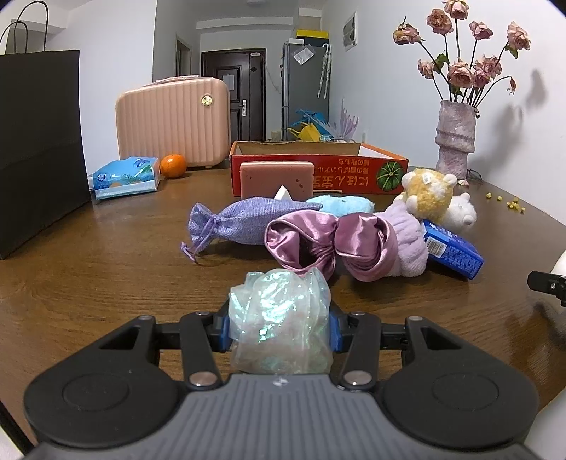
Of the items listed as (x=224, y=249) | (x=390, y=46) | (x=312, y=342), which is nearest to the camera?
(x=312, y=342)

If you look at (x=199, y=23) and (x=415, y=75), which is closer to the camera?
(x=415, y=75)

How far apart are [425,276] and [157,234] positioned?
30.8cm

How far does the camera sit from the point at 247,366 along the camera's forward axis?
0.109 m

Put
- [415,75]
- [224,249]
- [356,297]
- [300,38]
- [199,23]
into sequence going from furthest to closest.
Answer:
[199,23] > [300,38] > [415,75] > [224,249] > [356,297]

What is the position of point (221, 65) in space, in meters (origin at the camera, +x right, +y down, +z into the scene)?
(-1.070, -3.067, 3.934)

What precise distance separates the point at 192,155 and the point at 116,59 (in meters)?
2.684

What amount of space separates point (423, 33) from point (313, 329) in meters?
1.499

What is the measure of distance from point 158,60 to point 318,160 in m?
2.901

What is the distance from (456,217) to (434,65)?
1.768ft

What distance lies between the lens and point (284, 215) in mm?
236

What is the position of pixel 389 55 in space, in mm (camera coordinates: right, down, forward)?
(694, -1167, 1305)

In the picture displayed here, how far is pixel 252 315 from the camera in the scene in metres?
0.115

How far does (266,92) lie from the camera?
4.255 meters

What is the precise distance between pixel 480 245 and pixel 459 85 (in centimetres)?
45.7

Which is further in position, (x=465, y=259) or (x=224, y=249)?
(x=224, y=249)

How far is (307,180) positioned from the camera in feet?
1.138

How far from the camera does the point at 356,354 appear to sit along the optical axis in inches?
2.83

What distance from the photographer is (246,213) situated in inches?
9.53

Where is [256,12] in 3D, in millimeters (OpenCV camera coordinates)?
(-405, -3612, 3110)

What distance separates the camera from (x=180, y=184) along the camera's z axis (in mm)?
511

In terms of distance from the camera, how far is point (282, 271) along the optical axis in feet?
0.442

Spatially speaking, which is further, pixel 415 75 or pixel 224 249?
pixel 415 75
